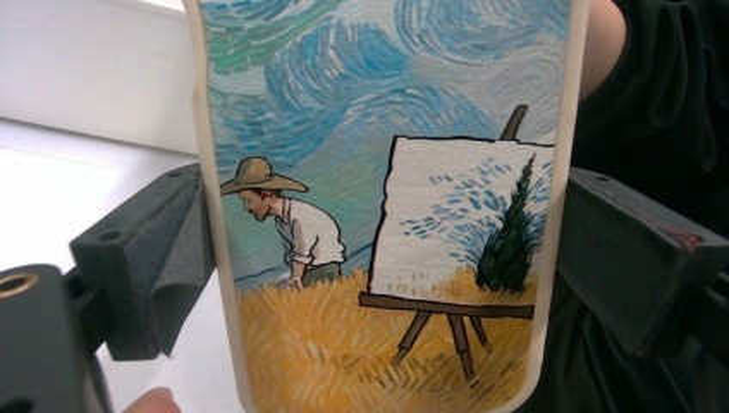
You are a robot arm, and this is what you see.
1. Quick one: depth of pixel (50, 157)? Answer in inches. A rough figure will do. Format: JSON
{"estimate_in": 9}
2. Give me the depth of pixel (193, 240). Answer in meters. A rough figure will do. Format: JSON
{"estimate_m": 0.08}
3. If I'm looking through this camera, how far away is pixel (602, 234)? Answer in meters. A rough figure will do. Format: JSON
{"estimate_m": 0.07}
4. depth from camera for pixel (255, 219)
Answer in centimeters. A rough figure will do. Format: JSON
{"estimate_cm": 8}
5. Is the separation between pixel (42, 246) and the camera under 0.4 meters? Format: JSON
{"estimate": true}
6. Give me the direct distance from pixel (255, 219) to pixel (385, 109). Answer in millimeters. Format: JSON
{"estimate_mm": 35}
